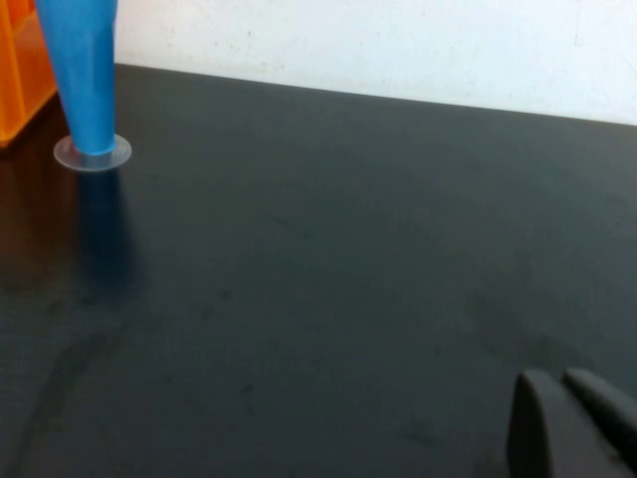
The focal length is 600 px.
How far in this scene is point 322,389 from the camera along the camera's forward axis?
241 millimetres

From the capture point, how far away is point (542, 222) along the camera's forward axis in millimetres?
350

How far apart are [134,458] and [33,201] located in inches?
5.49

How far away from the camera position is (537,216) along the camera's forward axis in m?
0.35

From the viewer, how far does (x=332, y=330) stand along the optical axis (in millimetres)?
264

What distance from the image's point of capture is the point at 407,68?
0.41 metres

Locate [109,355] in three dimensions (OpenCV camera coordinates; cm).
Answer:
(-7.7, 4.2, 23.3)

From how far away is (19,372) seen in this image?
22.0 cm

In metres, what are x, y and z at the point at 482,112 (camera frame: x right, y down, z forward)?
(0.124, -0.097, 0.435)

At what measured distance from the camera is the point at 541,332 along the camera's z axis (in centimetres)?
28.5

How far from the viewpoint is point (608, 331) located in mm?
294

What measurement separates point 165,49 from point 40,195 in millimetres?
154

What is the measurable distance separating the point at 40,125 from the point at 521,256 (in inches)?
10.51

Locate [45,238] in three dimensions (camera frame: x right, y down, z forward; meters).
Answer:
(-0.118, -0.003, 0.269)

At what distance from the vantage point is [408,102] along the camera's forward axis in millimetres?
427

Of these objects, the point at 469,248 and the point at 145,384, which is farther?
the point at 469,248

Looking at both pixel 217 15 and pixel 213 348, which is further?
pixel 217 15

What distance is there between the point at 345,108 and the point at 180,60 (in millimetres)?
114

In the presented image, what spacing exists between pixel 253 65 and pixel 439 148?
0.14 m

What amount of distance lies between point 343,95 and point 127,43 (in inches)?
5.76

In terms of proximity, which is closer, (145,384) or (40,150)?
(145,384)
